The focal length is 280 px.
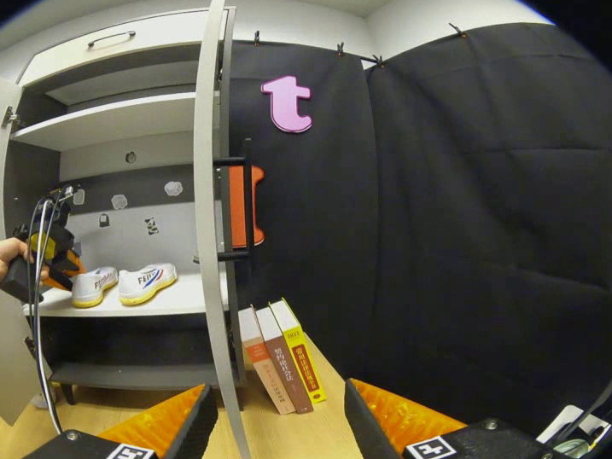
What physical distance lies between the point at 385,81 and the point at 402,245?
2.258 ft

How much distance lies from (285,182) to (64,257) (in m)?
0.653

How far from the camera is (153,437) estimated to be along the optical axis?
0.212 ft

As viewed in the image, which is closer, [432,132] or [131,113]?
[131,113]

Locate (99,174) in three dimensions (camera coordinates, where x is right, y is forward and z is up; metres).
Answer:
(-0.576, 0.601, 0.204)

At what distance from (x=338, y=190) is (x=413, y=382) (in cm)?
84.3

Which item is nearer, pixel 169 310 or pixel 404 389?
pixel 169 310

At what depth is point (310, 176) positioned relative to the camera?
86.1cm

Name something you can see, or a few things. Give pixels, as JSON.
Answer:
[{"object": "cable", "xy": [37, 344]}]

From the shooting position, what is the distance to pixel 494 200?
599mm

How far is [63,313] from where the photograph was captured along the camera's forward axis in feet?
1.198

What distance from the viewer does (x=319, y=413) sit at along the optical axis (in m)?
0.548

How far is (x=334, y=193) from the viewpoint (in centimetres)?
89.4

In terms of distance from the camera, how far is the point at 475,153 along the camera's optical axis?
2.048 feet

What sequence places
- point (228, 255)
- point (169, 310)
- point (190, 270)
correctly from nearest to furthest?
point (228, 255)
point (169, 310)
point (190, 270)

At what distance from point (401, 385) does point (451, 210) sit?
762 millimetres

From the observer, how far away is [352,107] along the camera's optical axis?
0.875m

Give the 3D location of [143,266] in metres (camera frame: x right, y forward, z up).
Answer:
(-0.466, 0.679, -0.111)
